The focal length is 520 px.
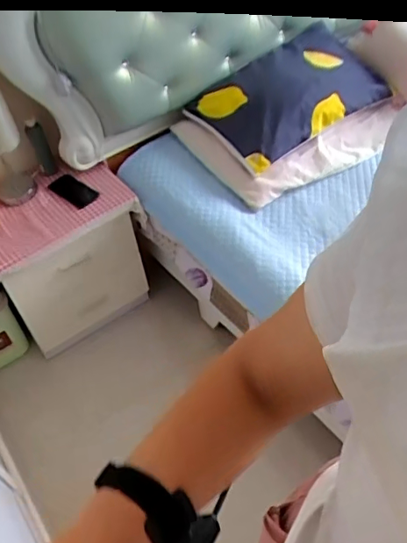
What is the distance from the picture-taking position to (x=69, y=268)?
4.915 ft

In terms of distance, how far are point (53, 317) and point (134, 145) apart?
1.937ft

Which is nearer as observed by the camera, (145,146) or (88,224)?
(88,224)

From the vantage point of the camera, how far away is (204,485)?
15.03 inches

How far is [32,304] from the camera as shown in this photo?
1517 mm

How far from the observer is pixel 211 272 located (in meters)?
1.417

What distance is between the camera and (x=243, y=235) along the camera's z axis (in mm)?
1336

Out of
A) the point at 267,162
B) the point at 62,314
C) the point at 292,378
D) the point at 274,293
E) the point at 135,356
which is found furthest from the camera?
the point at 135,356

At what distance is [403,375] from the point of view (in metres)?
0.215

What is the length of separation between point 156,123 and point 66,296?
23.93 inches

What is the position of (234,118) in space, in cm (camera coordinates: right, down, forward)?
(8.7, -42.8, 147.7)

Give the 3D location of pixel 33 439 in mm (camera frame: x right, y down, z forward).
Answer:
(-540, 536, 1636)

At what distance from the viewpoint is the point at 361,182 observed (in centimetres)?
149.8

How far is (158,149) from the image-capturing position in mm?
1632

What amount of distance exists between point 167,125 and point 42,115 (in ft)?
1.577

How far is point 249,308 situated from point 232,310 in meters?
0.047

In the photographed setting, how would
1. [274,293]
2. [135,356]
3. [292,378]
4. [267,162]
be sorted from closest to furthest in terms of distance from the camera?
1. [292,378]
2. [274,293]
3. [267,162]
4. [135,356]

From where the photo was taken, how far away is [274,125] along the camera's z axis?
149.8cm

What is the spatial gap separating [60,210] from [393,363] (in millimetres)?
1326

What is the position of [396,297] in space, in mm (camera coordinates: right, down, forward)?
(86, 12, 235)

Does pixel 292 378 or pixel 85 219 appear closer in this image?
pixel 292 378

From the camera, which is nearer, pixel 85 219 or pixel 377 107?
pixel 85 219

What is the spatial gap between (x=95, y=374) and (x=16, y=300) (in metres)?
0.408
